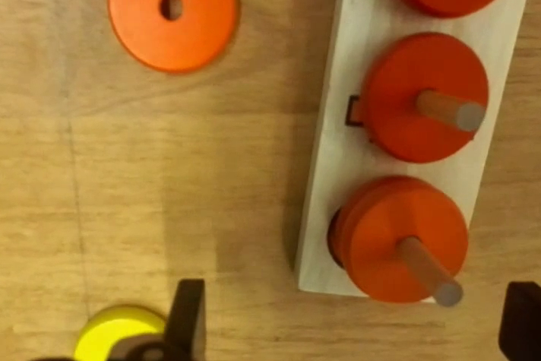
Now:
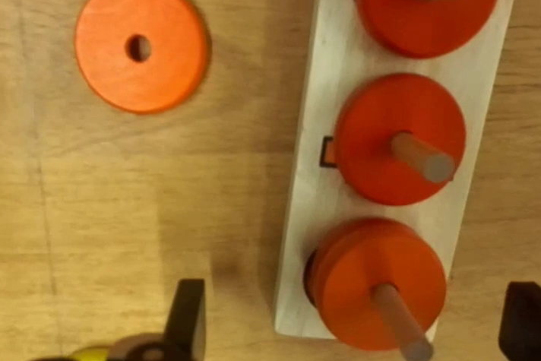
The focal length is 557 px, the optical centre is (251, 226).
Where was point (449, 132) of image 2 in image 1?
[473, 90]
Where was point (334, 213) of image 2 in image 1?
[359, 172]
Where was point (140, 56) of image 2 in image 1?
[171, 15]
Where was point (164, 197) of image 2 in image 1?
[191, 158]
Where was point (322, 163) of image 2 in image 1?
[348, 121]
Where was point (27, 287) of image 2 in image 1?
[55, 246]
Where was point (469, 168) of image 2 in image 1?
[489, 129]
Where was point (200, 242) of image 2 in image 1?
[225, 202]
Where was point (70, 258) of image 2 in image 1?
[98, 217]
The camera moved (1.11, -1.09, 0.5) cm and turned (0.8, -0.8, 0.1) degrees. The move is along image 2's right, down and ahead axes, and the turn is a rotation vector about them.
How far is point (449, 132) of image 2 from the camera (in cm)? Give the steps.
In image 1: (473, 90)
Lens distortion: small
Without the rotation = (473, 90) rotated by (-0.8, 0.8, -0.1) degrees = (481, 97)
Shift in y = 97 − 132 = -35 px
Pixels from centre = 97 − 226 = -129 px
Depth = (focal length × move down − pixels from centre × move ahead) ÷ shift = (557 × (-1.09) − (-129) × 0.5) ÷ (-35) = (-607.13 − (-64.5)) ÷ (-35) = -542.63 ÷ (-35) = 15.5 cm
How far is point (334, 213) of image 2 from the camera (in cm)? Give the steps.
In image 1: (359, 172)
Lens distortion: small
Without the rotation = (359, 172) rotated by (-0.8, 0.8, -0.1) degrees = (367, 180)
Shift in x = 367 − 334 = 33 px
Pixels from centre = 367 − 251 = 116 px
Depth = (focal length × move right − pixels from centre × move ahead) ÷ shift = (557 × 1.11 − 116 × 0.5) ÷ 33 = (618.27 − 58) ÷ 33 = 560.27 ÷ 33 = 17.0 cm
